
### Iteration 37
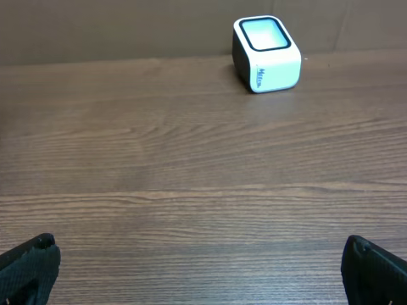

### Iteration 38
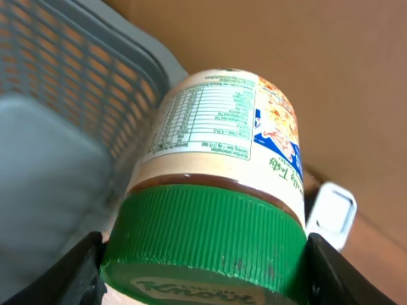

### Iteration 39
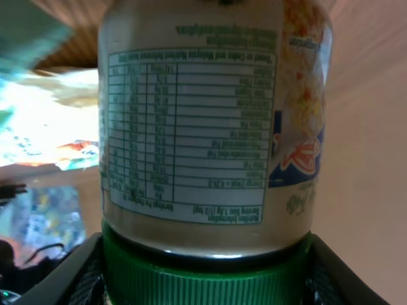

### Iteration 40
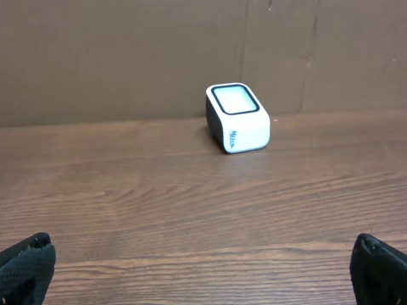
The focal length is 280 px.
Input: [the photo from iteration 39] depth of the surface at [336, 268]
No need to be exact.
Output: The depth of the surface at [336, 268] is 0.07 m.
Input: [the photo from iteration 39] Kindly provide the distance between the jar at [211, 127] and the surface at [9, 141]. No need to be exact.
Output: The segment joining the jar at [211, 127] and the surface at [9, 141] has a length of 0.15 m.
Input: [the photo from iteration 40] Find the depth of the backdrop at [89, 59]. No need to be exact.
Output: Along the camera's viewing axis, the backdrop at [89, 59] is 0.55 m out.
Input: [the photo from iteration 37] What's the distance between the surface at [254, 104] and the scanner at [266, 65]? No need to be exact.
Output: The straight-line distance between the surface at [254, 104] and the scanner at [266, 65] is 0.06 m.
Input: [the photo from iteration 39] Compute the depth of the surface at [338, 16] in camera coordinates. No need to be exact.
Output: Seen from the camera, the surface at [338, 16] lies at a depth of 0.18 m.
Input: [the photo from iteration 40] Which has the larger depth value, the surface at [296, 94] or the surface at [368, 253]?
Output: Of the surface at [296, 94] and the surface at [368, 253], the one with the larger depth is the surface at [296, 94].
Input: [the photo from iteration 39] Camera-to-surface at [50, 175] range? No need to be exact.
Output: In camera coordinates, the surface at [50, 175] has a depth of 0.53 m.
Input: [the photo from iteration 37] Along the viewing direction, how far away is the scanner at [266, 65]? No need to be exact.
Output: The distance between the lens and the scanner at [266, 65] is 0.44 m.
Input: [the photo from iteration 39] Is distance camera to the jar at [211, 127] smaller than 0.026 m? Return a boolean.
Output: false
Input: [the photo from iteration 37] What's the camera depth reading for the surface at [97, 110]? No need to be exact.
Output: Measured from the camera, the surface at [97, 110] is 0.44 m away.
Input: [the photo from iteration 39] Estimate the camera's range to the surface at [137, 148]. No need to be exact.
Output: The surface at [137, 148] has a depth from the camera of 0.07 m.
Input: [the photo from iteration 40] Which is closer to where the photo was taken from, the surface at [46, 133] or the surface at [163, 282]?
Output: Of the surface at [163, 282] and the surface at [46, 133], the one nearer the lens is the surface at [163, 282].
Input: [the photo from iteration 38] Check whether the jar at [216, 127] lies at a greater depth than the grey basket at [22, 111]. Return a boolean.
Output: false
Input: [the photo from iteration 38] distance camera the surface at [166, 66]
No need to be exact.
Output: The distance between the lens and the surface at [166, 66] is 0.27 m.
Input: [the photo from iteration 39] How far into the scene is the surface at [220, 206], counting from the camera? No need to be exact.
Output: Relative to the camera, the surface at [220, 206] sits at a depth of 0.07 m.
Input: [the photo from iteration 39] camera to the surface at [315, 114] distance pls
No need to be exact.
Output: The depth at the surface at [315, 114] is 0.07 m.
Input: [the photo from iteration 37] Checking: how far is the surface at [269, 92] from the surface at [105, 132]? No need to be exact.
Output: A straight line from the surface at [269, 92] to the surface at [105, 132] would be 0.28 m long.
